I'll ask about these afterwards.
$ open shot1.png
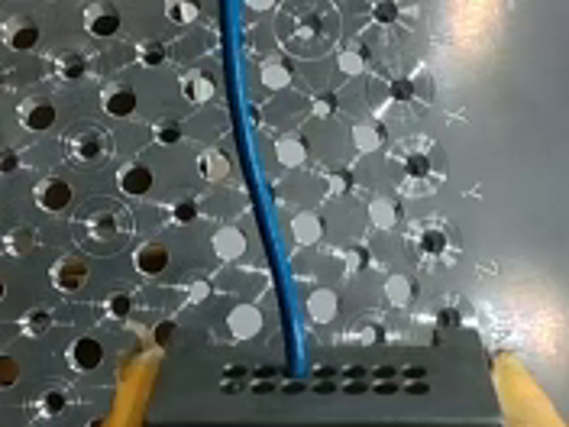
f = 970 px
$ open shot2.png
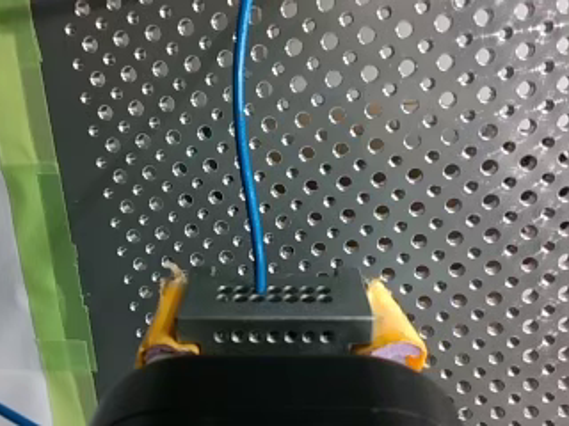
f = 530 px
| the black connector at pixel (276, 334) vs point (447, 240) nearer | the black connector at pixel (276, 334) |
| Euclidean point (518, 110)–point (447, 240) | 0.081 m |
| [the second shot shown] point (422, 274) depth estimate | 0.331 m |
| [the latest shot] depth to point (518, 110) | 0.297 m |
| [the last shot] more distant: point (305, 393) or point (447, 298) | point (447, 298) |
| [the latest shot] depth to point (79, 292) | 0.363 m |
